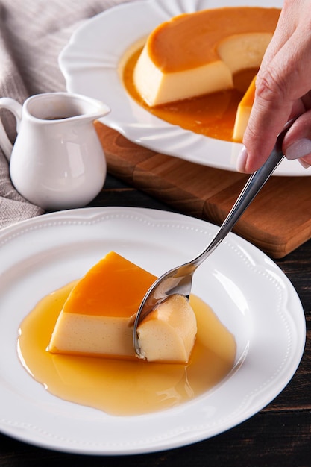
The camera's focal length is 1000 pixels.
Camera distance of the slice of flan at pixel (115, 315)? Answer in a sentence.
I'd say 542 millimeters.
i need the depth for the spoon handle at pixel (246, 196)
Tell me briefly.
Estimated at 542 millimeters.
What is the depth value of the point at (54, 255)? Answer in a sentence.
Its depth is about 612 millimeters.
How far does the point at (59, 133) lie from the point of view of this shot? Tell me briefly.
Somewhere near 635 millimeters.
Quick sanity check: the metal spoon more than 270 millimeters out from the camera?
Yes
